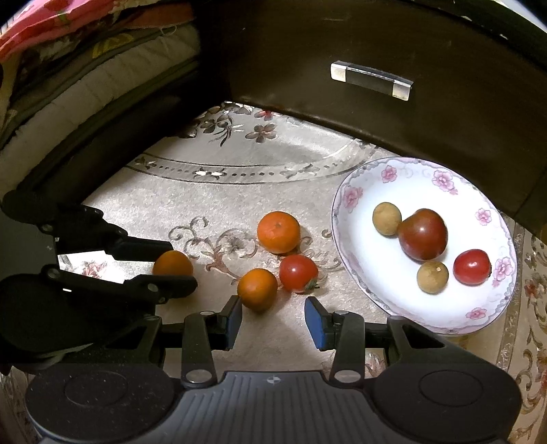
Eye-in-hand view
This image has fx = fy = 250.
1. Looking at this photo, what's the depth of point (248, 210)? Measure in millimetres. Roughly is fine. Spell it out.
Two hundred forty-six millimetres.
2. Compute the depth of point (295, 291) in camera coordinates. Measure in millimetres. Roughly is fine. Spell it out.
One hundred eighty-six millimetres.
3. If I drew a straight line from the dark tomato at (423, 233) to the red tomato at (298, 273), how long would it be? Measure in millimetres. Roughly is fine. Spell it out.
One hundred one millimetres.
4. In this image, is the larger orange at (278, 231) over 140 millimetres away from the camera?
Yes.
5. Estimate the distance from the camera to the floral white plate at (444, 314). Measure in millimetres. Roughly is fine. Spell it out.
One hundred fifty-seven millimetres.
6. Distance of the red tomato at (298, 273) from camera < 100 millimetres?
No.
